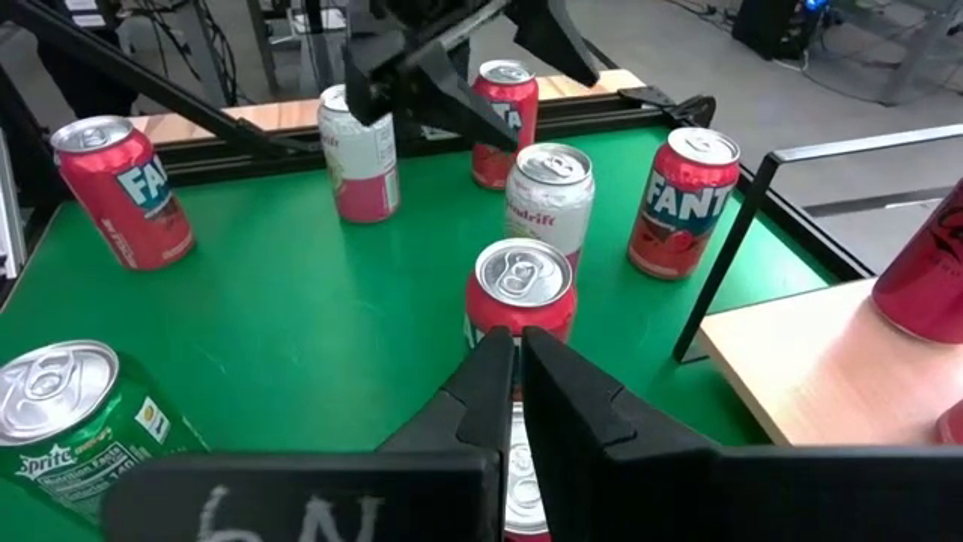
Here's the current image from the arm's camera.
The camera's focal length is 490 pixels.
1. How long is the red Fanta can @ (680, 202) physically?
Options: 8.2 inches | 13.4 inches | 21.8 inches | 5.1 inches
5.1 inches
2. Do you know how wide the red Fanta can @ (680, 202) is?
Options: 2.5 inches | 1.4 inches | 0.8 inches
2.5 inches
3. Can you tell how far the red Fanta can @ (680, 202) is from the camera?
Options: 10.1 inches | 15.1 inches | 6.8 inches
15.1 inches
